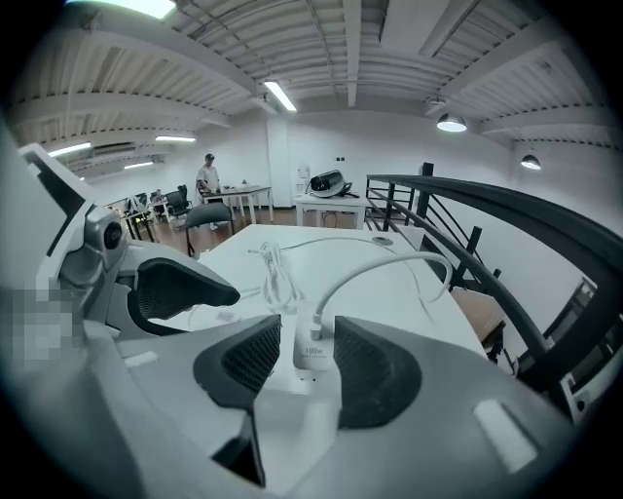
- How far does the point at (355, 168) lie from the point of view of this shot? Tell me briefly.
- Around 324.4 centimeters.
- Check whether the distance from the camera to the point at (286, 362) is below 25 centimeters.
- yep
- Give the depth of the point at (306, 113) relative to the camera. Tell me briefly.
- Somewhere near 289.5 centimeters.
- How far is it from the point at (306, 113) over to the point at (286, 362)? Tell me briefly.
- approx 437.1 centimeters
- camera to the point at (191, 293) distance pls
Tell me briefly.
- 11.4 centimeters from the camera.
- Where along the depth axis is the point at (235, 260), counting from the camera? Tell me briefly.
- 34.4 centimeters, roughly.
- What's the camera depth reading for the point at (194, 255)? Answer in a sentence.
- The point at (194, 255) sits about 104.1 centimeters away.
